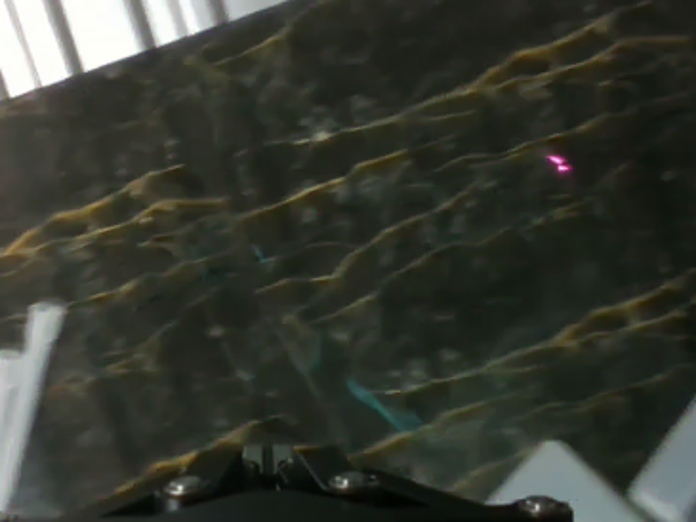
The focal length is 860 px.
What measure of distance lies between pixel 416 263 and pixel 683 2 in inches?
7.64

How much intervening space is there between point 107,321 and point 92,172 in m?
0.08

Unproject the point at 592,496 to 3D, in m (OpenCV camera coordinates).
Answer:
(0.119, 0.115, 0.441)

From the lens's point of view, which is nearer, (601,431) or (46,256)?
(46,256)

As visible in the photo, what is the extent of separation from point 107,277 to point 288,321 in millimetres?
100

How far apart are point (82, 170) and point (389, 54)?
17.1cm

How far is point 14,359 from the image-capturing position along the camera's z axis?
450 millimetres

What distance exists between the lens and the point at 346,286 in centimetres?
46.8

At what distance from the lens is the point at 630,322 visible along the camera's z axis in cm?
49.1

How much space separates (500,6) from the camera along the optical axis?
0.45 metres

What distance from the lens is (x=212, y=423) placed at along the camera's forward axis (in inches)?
18.64

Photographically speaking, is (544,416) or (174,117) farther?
(544,416)

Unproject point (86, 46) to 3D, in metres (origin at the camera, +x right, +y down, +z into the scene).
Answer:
(-0.133, -0.110, 0.429)

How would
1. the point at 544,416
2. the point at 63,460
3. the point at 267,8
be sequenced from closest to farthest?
1. the point at 267,8
2. the point at 63,460
3. the point at 544,416

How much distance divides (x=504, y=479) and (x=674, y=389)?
107 millimetres

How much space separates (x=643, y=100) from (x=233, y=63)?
218 mm

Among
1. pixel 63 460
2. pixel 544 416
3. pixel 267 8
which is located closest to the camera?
pixel 267 8

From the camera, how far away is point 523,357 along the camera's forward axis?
488 millimetres

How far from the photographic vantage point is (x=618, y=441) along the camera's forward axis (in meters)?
0.51

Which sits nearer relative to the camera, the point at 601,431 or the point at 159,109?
the point at 159,109

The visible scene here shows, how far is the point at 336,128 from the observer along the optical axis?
45.1 centimetres

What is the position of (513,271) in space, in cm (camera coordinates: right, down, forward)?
(9.0, 0.5, 47.8)

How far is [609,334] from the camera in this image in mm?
491
